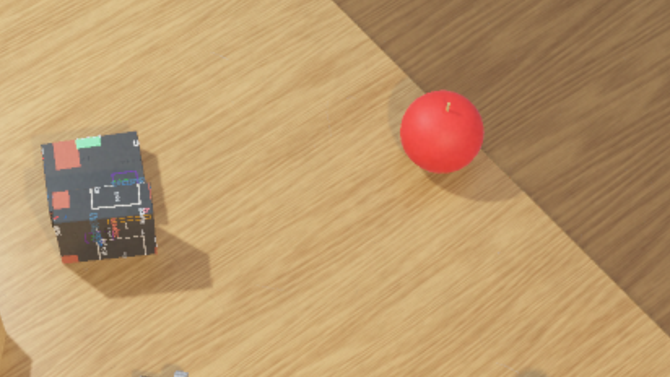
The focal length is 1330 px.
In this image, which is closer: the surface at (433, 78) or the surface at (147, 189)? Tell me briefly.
Pretty sure it's the surface at (147, 189).
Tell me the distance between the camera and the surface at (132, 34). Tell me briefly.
That's 1.25 m.
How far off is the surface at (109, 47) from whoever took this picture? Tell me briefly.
1.24 m or so.
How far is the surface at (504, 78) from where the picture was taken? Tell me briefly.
2.32 m or so.
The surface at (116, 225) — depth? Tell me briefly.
About 1.08 m from the camera.
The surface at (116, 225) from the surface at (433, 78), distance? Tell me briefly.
Best guess: 1.30 m.
